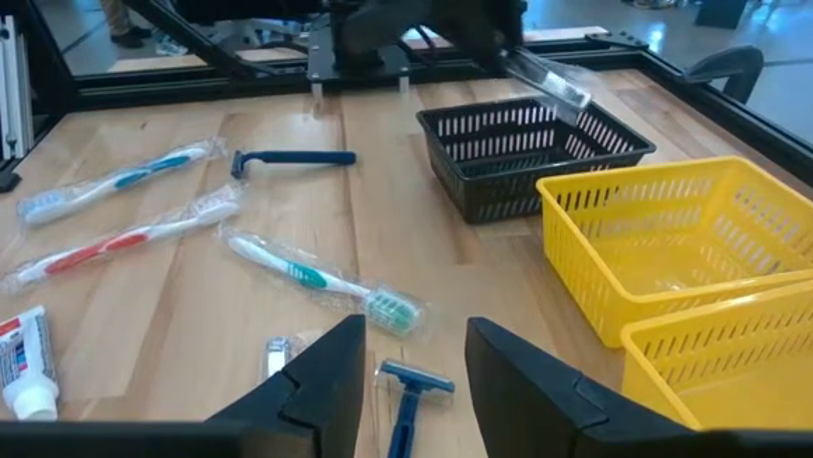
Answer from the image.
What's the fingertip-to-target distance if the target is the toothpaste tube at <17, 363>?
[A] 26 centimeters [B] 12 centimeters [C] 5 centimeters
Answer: A
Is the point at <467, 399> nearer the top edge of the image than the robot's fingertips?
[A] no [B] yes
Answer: A
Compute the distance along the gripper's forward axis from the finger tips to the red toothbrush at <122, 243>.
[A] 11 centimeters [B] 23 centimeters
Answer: B
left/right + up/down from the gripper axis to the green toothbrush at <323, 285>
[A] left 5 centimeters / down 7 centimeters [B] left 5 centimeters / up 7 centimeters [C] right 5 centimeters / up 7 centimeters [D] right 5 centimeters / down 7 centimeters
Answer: A
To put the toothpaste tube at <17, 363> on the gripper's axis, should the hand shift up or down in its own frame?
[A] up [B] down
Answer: B
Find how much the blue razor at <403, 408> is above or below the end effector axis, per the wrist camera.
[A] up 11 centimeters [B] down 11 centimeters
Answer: B
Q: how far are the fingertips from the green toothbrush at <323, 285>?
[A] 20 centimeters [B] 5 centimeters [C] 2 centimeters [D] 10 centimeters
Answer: A
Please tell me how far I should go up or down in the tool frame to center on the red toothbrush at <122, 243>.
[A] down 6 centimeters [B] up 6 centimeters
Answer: A
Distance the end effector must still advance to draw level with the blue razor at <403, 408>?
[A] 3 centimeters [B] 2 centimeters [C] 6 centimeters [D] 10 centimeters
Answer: D
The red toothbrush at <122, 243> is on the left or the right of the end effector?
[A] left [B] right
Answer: A
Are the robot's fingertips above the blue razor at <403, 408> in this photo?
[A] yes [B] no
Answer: A
